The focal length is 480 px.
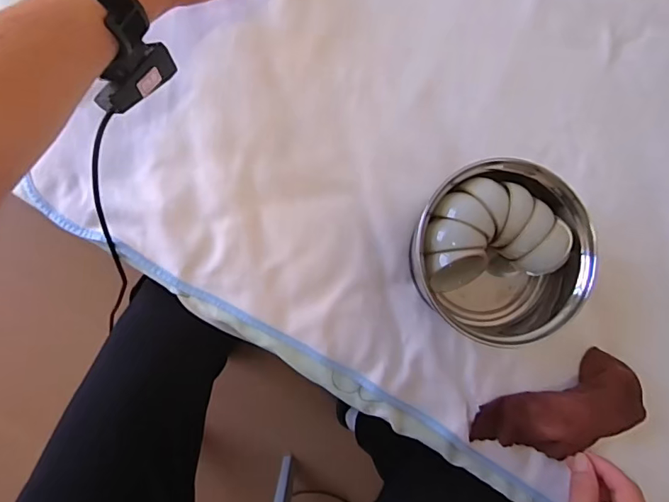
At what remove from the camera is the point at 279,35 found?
0.493 meters

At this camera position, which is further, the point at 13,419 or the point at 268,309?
the point at 13,419

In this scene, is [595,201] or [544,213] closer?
[544,213]

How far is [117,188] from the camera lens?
463 millimetres

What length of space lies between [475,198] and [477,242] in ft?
0.128

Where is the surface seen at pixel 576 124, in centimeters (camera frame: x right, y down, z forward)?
(26.5, -13.9, 52.7)

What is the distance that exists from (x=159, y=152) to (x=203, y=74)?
0.295 ft

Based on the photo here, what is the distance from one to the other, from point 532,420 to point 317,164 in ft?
1.110

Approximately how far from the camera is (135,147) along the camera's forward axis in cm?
46.7

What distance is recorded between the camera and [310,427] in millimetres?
1129

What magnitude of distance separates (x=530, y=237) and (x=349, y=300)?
0.595ft

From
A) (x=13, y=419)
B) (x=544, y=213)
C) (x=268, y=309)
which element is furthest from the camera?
(x=13, y=419)

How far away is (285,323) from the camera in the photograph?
1.581 feet

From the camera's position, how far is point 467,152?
506mm

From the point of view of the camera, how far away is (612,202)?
1.714ft

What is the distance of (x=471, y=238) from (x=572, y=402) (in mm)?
206

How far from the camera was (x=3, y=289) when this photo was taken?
993mm

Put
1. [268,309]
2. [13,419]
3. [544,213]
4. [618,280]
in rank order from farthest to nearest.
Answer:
[13,419], [618,280], [268,309], [544,213]

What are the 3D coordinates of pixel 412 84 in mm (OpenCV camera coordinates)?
(80, -172, 495)

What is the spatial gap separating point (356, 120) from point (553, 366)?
0.336 meters

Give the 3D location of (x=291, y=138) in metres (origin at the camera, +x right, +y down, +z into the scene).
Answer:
(-0.043, -0.113, 0.484)

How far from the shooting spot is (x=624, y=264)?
526mm

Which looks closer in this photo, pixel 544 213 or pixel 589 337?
pixel 544 213
